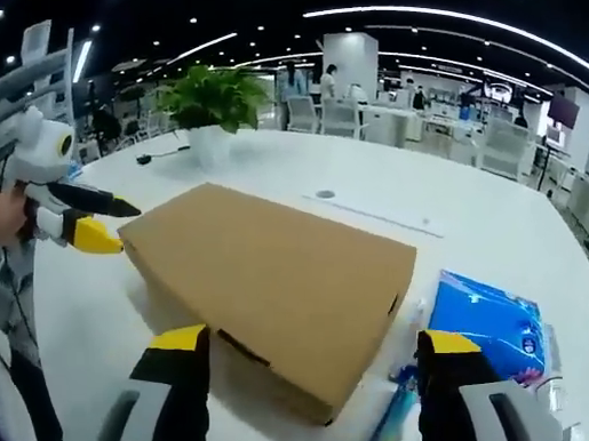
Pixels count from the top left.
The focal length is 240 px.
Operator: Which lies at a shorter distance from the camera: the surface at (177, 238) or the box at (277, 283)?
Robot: box at (277, 283)
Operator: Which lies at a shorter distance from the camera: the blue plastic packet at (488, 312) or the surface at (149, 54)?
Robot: blue plastic packet at (488, 312)
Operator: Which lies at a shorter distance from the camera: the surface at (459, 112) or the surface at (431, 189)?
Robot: surface at (431, 189)
